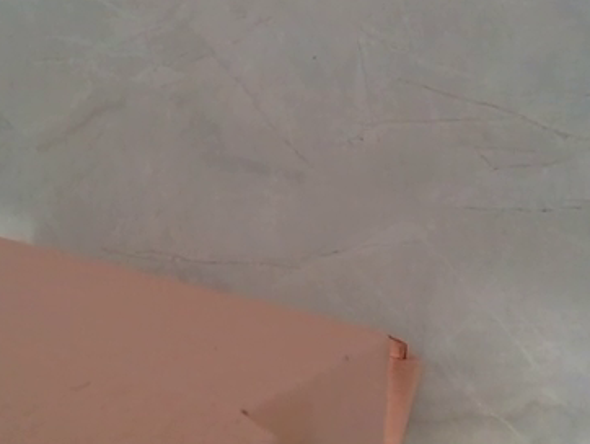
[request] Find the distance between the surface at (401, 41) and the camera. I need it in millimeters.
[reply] about 217 millimeters
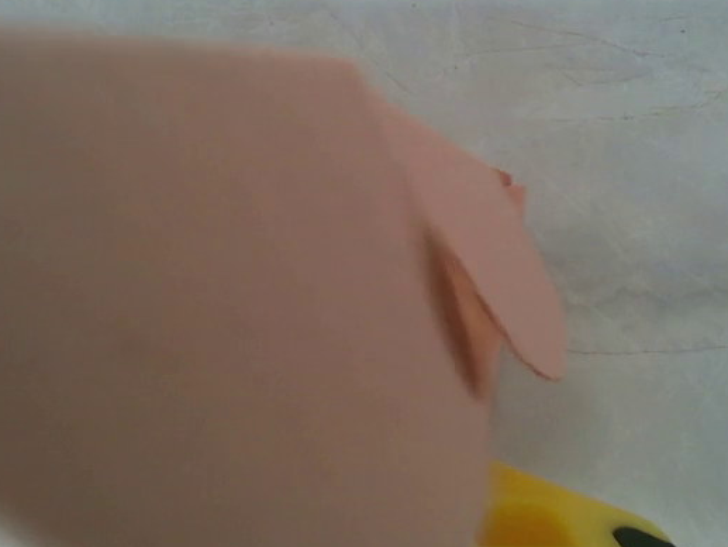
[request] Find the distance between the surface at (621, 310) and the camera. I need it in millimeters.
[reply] about 159 millimeters
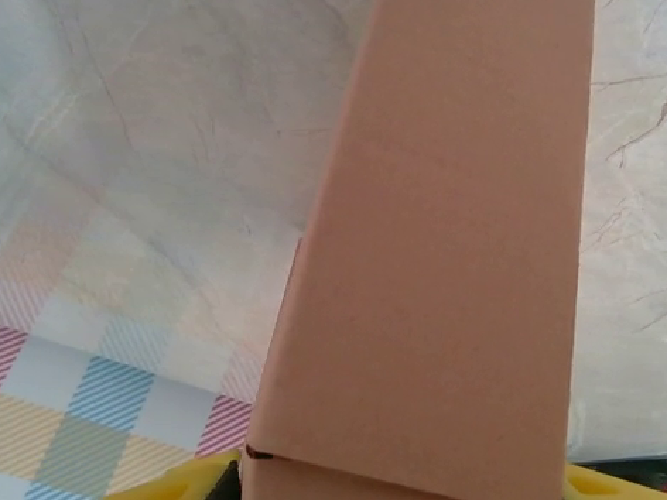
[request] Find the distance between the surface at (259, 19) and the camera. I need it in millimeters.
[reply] about 145 millimeters
